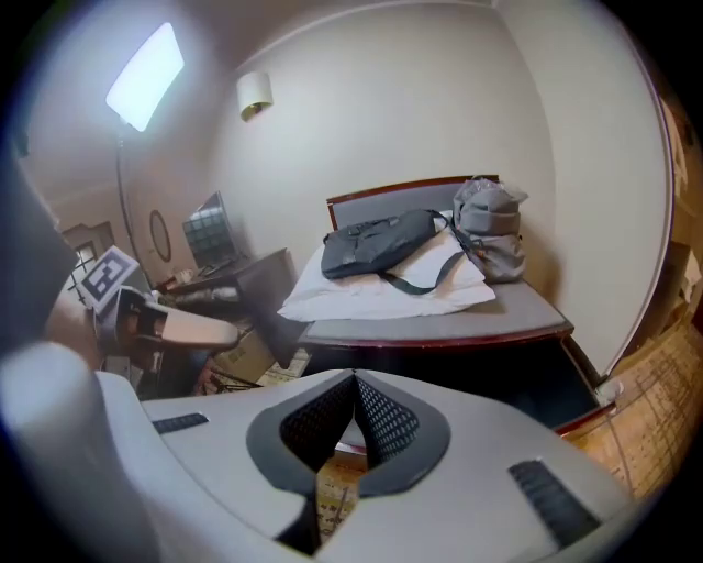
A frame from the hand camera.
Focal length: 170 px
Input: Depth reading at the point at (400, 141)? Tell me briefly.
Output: Roughly 63.1 centimeters from the viewpoint.
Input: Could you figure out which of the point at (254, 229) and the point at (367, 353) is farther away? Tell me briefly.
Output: It would be the point at (254, 229).
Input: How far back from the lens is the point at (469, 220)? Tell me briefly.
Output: The depth is 50.4 centimeters.
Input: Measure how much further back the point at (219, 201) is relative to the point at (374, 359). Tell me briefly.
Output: Looks like 32.9 centimeters.
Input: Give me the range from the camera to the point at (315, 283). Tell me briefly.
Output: The point at (315, 283) sits about 67.7 centimeters away.
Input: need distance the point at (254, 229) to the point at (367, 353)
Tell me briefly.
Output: About 116.4 centimeters, straight-line.
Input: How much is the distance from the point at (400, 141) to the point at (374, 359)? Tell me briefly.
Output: The distance is about 94.9 centimeters.
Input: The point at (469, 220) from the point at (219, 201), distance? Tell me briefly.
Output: approx 131.4 centimeters
